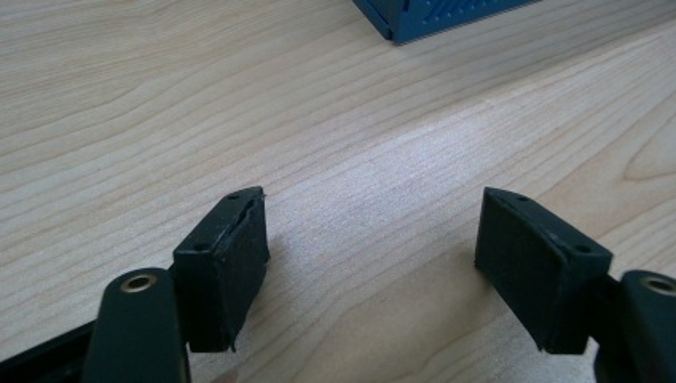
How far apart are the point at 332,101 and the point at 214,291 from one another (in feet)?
0.30

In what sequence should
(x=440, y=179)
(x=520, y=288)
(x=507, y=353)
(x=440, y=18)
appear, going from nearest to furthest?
(x=520, y=288) < (x=507, y=353) < (x=440, y=179) < (x=440, y=18)

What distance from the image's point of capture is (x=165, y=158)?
4.89 inches

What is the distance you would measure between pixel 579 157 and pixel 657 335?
0.307ft

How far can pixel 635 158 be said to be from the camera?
123 mm

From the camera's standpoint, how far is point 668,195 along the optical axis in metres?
0.12

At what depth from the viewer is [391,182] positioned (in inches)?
4.68

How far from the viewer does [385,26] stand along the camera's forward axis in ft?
0.50

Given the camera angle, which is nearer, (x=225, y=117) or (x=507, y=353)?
(x=507, y=353)

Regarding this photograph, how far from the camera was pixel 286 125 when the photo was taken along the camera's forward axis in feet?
0.43

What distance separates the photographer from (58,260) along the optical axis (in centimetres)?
10.5

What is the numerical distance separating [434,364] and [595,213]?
0.243ft

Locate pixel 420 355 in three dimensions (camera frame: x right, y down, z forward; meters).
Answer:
(0.022, 0.044, 0.092)

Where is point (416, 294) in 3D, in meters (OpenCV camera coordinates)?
(0.023, 0.030, 0.100)

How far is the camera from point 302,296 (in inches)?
3.94

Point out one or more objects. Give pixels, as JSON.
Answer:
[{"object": "rack", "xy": [431, 16]}]

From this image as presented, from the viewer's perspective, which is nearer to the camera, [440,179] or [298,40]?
[440,179]

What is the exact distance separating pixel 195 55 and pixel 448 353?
5.96 inches
